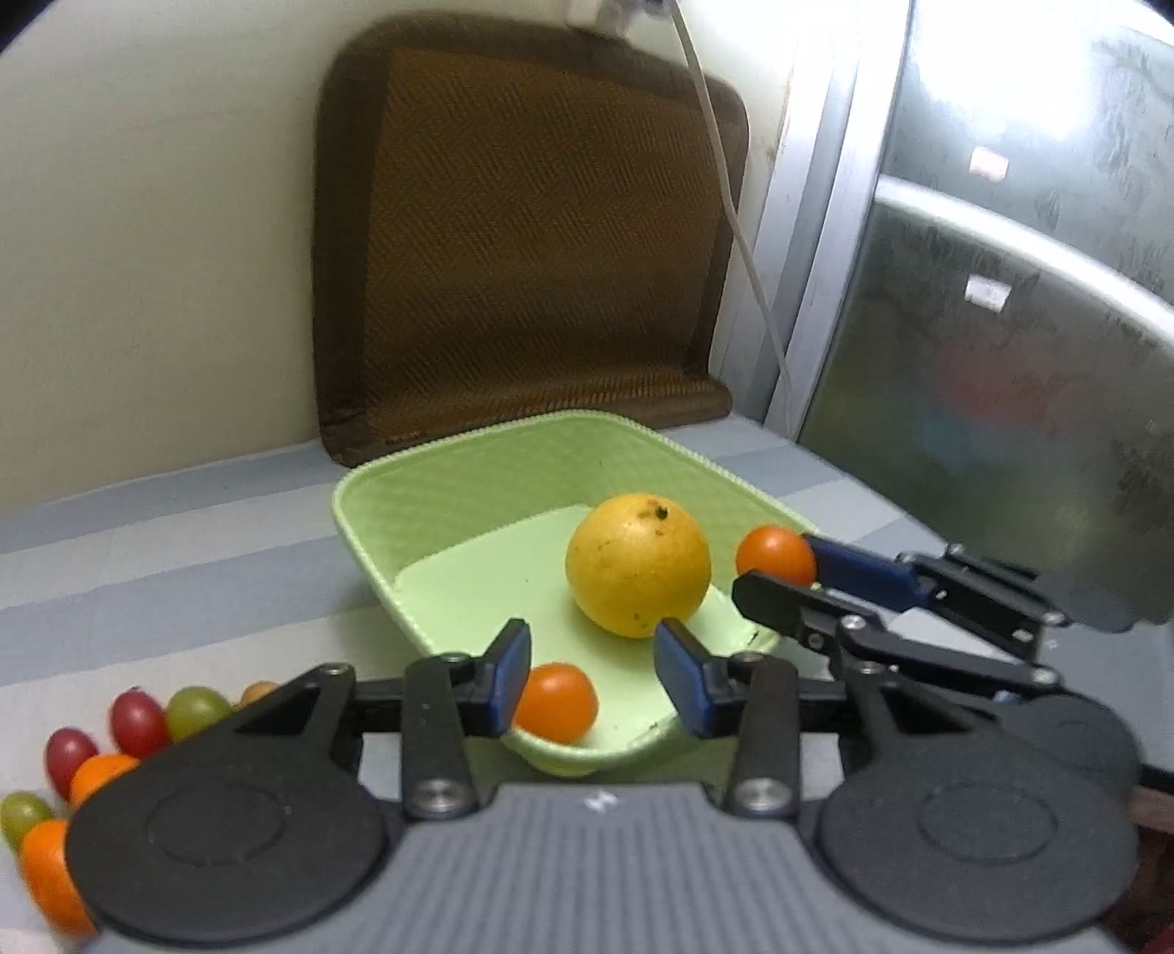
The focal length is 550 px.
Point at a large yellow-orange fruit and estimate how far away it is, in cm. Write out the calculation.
Pixel: (637, 563)
Edges: (570, 592), (705, 535)
Span in the image = sqrt((705 - 570)^2 + (592 - 535)^2) = 147 px
Real span ≈ 6.0 cm
Depth = focal length * real span / span in the image = 550 * 6.0 / 147 = 22.4 cm
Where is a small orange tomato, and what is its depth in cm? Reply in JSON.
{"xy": [555, 701], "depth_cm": 15.7}
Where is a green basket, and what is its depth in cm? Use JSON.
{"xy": [456, 478], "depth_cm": 26.3}
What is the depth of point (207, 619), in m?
0.20
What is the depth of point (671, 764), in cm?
18.8
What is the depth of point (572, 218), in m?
0.37
